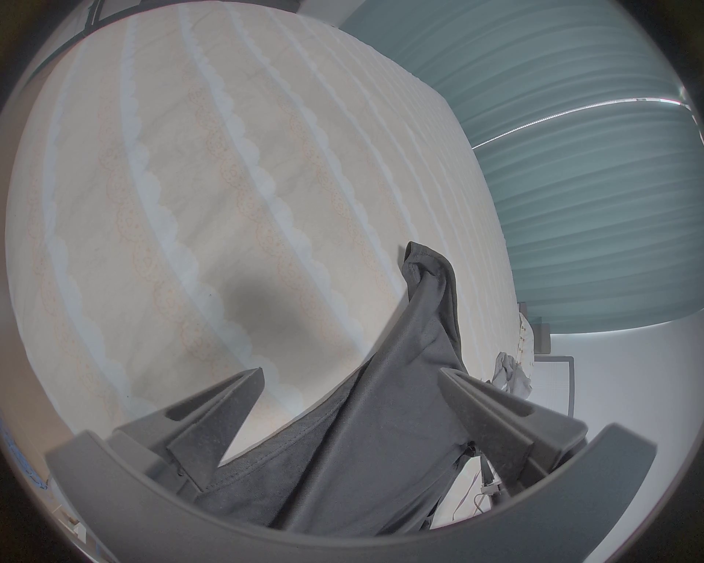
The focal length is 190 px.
From where this photo was taken, how far away is the point at (x=256, y=273) in centimeters?
12.0 cm.

From where this photo was taken, how far away is the point at (x=506, y=189) in centimeters?
101.6 cm.

From where this photo was taken, how far away is the point at (x=385, y=171) in centimeters?
22.2 cm.

From where this photo was taken, how far away is the point at (x=467, y=247) in centimeters?
38.1 cm.

From where this photo was taken, how far away is the point at (x=239, y=299) in centimeters?
11.1 cm.

From where this photo was taken, how far away is the point at (x=267, y=410) in centimeters?
11.0 cm.

What's the distance to the point at (x=294, y=375) from the camera position in centimeters?
12.7 cm.

